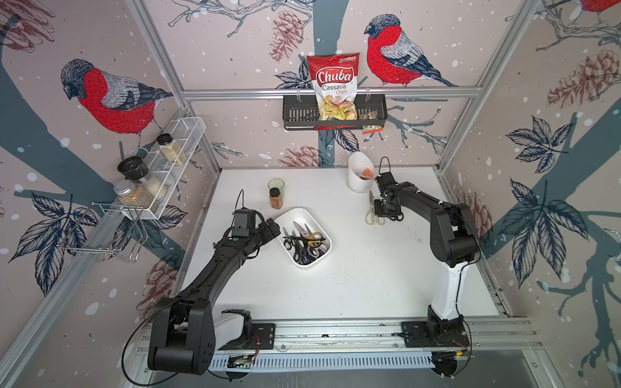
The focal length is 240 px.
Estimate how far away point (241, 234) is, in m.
0.676
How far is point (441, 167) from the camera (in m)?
1.249
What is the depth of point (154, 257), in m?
0.826
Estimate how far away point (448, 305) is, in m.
0.619
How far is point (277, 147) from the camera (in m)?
1.195
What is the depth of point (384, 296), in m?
0.830
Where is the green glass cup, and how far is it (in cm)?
(275, 183), 109.7 cm
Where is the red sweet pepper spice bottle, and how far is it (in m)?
(276, 198), 1.014 m
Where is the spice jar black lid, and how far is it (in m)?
(170, 147), 0.744 m
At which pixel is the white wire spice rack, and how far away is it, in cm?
(166, 166), 80.6 cm
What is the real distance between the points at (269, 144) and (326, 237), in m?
0.566
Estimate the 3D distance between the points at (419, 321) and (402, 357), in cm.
12.0
